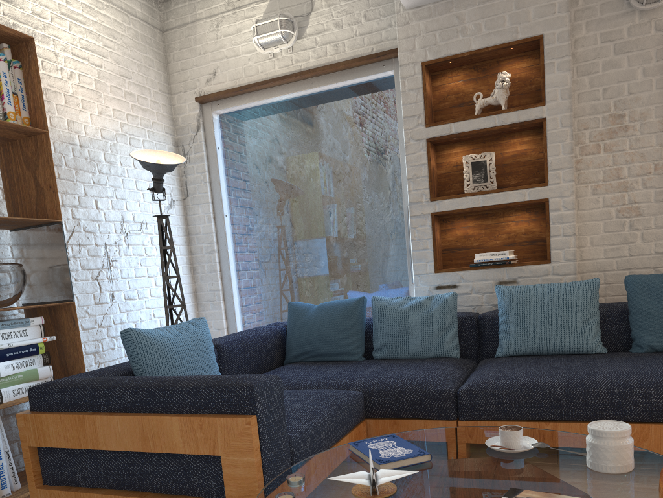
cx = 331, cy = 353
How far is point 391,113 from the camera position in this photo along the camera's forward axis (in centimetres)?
376

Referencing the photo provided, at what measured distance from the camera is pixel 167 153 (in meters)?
3.59

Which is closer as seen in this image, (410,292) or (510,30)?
(510,30)

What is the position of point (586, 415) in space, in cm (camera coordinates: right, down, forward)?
(106, 25, 235)

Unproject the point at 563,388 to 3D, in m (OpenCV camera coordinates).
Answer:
(0.99, 0.14, 2.40)

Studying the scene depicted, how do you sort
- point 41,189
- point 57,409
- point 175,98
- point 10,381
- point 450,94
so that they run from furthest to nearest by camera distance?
1. point 175,98
2. point 450,94
3. point 41,189
4. point 10,381
5. point 57,409

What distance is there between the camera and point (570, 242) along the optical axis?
10.6 feet

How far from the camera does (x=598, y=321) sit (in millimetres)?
2890

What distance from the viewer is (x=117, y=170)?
373 cm

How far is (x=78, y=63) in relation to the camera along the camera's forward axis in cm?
345

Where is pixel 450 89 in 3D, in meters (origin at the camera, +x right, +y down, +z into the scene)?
(0.74, -1.64, 3.50)

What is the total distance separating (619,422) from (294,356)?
230 cm

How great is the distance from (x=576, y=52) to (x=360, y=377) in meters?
2.25

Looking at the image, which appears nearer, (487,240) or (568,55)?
(568,55)

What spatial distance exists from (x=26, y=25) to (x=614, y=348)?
3640 millimetres

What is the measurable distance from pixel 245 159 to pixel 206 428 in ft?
9.66

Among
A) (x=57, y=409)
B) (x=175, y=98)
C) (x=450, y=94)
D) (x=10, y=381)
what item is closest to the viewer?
(x=57, y=409)

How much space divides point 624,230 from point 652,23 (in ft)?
3.61

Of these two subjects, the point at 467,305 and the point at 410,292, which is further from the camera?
the point at 410,292

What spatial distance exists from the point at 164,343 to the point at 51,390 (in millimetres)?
475

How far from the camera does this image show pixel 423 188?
11.5 ft

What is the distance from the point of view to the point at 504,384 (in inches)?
98.7

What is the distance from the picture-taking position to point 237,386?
180 centimetres
